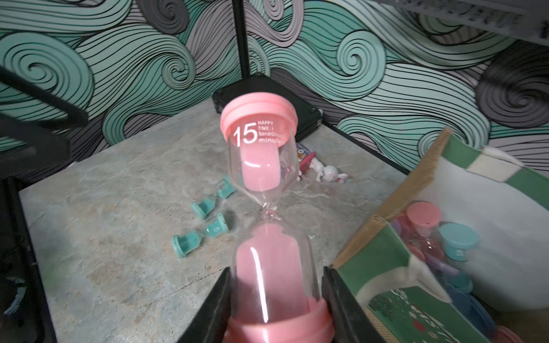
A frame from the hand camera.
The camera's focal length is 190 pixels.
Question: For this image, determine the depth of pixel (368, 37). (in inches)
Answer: 18.4

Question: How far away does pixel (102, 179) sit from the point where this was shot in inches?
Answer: 18.5

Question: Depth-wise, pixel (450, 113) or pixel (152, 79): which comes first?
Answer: pixel (450, 113)

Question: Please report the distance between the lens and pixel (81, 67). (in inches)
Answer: 19.1

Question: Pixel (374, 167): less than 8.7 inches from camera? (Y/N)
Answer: N

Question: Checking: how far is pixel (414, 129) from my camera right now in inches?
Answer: 19.2

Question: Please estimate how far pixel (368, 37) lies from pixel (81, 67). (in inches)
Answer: 28.3

